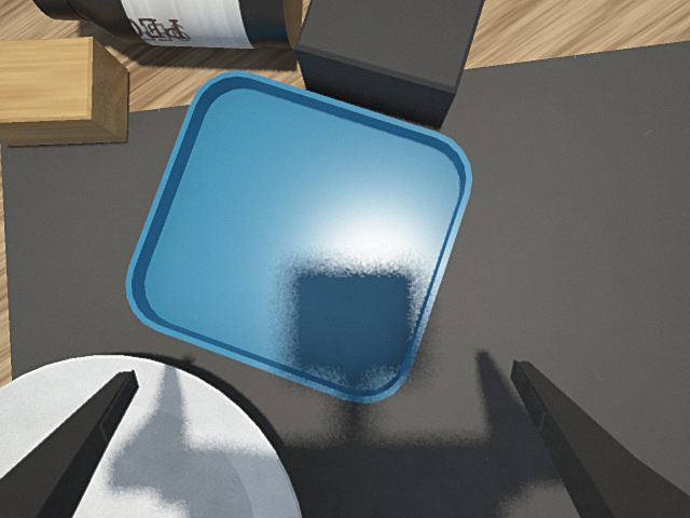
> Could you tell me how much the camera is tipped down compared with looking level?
85°
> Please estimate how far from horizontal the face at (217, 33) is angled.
84°
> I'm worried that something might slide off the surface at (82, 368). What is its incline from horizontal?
34°
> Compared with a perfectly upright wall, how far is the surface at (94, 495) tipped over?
90°
